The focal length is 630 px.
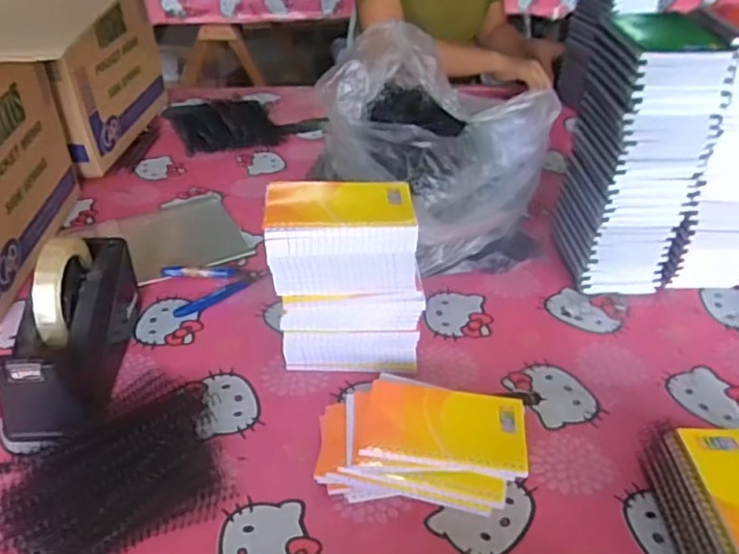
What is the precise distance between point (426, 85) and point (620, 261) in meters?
0.293

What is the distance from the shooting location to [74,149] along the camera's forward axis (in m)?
0.919

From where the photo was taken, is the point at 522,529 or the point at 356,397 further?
the point at 356,397

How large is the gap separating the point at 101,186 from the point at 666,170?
77.4 cm

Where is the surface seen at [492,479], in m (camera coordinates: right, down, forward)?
(0.094, 0.156, 0.490)

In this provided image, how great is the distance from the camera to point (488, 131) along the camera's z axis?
2.394 ft

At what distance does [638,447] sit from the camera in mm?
557

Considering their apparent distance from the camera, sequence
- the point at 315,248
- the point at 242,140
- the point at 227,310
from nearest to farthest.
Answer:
the point at 315,248
the point at 227,310
the point at 242,140

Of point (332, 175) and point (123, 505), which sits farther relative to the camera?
point (332, 175)

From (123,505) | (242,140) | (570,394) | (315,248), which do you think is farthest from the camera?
(242,140)

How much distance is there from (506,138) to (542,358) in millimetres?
259

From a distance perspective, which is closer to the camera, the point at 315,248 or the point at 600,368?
the point at 315,248

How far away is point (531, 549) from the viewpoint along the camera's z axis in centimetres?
48.6

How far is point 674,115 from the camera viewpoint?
610mm

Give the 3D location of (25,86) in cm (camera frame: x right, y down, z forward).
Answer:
(-42.1, -23.4, 75.9)

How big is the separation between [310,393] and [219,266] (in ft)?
0.793

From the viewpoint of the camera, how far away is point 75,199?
2.961 feet

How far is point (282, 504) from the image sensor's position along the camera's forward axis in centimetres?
51.3

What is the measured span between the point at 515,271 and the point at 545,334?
117 mm

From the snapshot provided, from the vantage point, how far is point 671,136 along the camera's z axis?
2.051 ft

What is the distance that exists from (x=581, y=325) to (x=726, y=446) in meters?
0.226

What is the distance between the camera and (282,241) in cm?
53.9

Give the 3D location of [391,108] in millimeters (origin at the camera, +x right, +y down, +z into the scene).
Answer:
(25, -193, 724)
